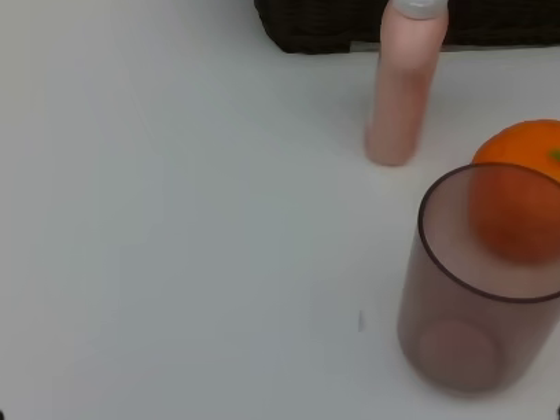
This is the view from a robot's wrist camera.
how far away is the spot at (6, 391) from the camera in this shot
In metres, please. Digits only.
0.40
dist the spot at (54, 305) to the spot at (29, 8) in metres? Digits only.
0.23
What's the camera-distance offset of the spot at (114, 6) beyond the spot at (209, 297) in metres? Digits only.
0.13
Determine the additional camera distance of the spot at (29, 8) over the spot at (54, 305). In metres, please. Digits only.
0.13
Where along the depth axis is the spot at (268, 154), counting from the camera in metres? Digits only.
0.49
